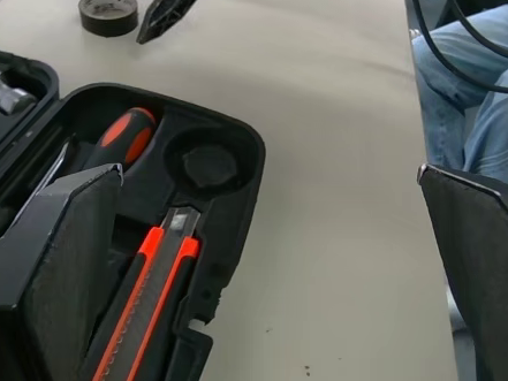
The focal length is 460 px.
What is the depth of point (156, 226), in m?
0.251
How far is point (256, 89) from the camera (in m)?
0.367
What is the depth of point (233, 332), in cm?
23.5
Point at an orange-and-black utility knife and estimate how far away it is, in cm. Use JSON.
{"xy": [171, 246], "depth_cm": 24.0}
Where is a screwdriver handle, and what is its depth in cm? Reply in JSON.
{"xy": [127, 137], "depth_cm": 28.3}
